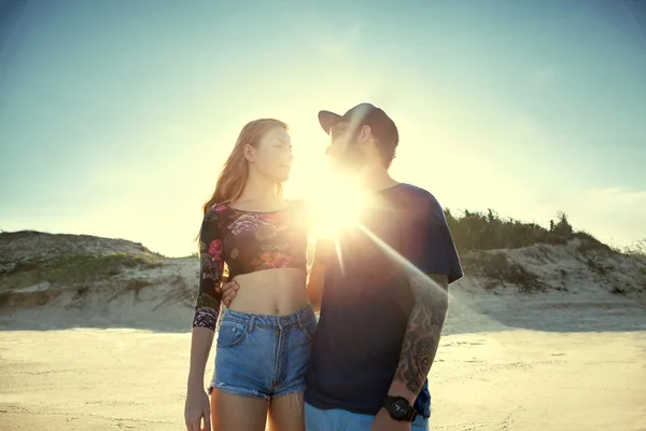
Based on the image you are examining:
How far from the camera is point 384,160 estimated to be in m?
2.21

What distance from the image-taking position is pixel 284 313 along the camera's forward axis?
99.8 inches

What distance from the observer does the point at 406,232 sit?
1936 mm

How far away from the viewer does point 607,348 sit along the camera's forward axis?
8172 millimetres

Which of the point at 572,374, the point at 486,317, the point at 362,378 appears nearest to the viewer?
the point at 362,378

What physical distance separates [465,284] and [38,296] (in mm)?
12902

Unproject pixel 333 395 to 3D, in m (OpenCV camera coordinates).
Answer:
(0.04, 0.70, 1.96)

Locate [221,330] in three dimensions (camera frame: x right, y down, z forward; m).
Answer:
(-0.50, 0.57, 2.49)

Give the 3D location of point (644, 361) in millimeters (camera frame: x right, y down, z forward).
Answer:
(4467, 2028, 6988)

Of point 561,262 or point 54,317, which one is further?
point 561,262

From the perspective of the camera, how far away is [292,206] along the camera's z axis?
2973 mm

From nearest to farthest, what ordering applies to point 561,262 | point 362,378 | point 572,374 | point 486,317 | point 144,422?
point 362,378, point 144,422, point 572,374, point 486,317, point 561,262

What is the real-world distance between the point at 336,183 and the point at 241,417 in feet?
3.84

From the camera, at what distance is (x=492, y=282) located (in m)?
15.4

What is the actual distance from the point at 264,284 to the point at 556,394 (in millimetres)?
4343

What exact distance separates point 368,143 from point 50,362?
301 inches

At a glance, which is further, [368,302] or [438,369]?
[438,369]

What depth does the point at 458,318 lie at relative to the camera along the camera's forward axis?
12477 millimetres

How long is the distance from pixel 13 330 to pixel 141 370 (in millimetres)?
6991

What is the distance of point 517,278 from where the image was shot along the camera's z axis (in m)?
15.7

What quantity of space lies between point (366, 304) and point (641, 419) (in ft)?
12.9

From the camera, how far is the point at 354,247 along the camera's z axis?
81.0 inches

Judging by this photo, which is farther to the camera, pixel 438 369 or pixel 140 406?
pixel 438 369
